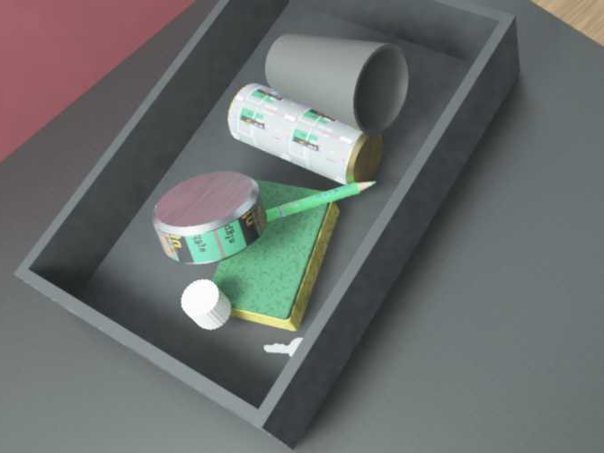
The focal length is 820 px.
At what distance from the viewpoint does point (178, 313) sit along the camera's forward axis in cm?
70.8

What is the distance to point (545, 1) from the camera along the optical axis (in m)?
1.56

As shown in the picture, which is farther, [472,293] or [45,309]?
[45,309]

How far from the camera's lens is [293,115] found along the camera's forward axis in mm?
692

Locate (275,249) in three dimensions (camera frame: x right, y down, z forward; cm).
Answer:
(-2.2, 1.9, 67.1)

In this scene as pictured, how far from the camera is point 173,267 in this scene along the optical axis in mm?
730

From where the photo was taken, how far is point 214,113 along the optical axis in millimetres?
796

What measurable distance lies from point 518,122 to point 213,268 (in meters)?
0.29

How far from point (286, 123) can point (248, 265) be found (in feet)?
0.41

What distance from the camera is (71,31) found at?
1.19 meters

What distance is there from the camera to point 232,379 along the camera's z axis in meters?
0.67

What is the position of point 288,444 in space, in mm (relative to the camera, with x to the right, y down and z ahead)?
(-10, 163, 617)

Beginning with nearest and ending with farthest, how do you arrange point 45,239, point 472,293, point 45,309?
point 472,293
point 45,239
point 45,309

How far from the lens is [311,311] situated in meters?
0.67

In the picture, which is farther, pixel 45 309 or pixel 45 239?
pixel 45 309

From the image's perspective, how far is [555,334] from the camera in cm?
61.0

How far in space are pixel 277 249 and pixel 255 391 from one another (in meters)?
0.12

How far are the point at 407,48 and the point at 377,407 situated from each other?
1.108 ft

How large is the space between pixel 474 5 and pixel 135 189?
33.8 cm

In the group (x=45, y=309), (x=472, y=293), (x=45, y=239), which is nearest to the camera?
(x=472, y=293)

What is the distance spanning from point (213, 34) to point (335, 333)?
0.31 metres

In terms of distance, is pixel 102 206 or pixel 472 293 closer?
pixel 472 293

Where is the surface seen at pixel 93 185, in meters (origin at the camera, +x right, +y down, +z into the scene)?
(-0.177, -0.035, 0.707)
